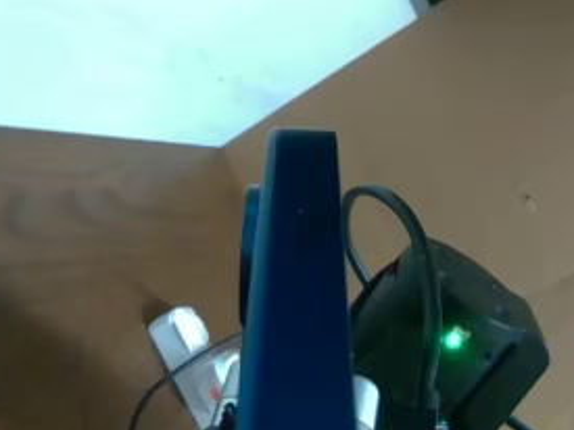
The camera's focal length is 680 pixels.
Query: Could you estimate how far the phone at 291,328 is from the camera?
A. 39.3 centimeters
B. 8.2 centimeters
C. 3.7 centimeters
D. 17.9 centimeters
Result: B
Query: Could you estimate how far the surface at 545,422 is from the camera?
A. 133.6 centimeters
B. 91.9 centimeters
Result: B
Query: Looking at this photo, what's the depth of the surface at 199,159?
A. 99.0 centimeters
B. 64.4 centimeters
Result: A
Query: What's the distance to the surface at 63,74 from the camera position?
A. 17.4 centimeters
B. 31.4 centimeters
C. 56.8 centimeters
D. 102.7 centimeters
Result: C
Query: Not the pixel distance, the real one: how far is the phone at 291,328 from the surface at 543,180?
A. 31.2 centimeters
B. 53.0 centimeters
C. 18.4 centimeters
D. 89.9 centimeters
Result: D
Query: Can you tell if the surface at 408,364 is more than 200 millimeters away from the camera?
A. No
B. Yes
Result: B
